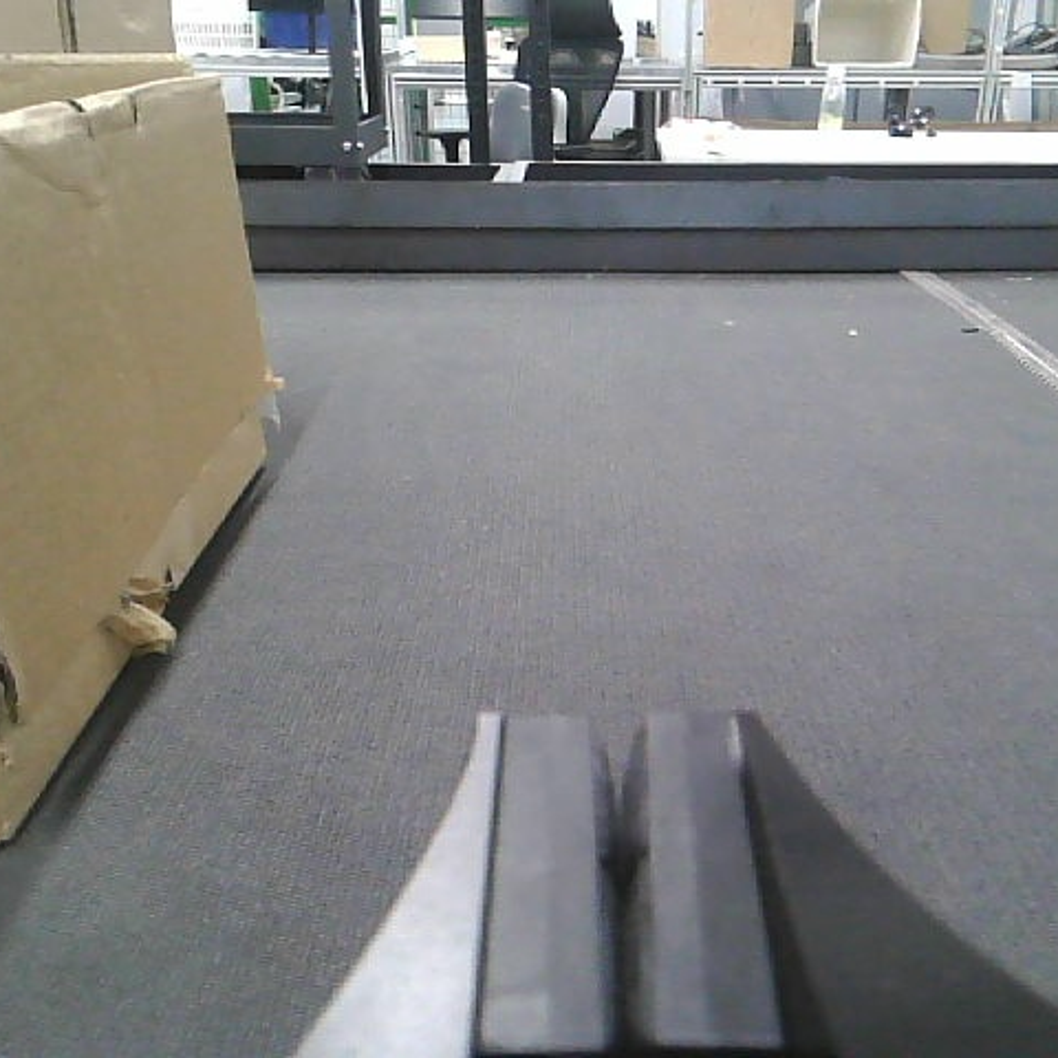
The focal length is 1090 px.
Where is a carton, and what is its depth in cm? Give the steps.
Location: (87, 375)
Opposite edges: (85, 98), (85, 721)
Apparent size = 721 − 98 = 623 px
Actual size ≈ 20.2 cm
Depth = focal length × actual size / apparent size = 1090 × 20.2 / 623 = 35.3 cm
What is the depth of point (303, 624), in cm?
42.2
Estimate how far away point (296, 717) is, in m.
0.368
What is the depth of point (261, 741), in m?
0.356
